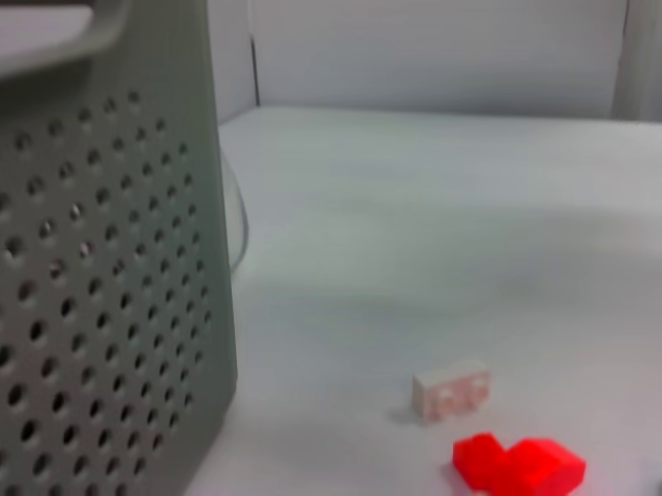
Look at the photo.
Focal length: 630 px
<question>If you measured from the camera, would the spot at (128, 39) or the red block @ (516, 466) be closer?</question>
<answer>the spot at (128, 39)</answer>
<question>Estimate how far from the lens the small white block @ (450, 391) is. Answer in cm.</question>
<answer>around 25.4 cm</answer>
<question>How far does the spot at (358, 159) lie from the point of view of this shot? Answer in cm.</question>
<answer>around 54.8 cm</answer>
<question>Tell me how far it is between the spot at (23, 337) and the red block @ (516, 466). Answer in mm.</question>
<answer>around 156 mm</answer>
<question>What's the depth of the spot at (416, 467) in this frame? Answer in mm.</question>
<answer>around 234 mm</answer>
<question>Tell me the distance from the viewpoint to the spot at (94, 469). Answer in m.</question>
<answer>around 0.166 m</answer>
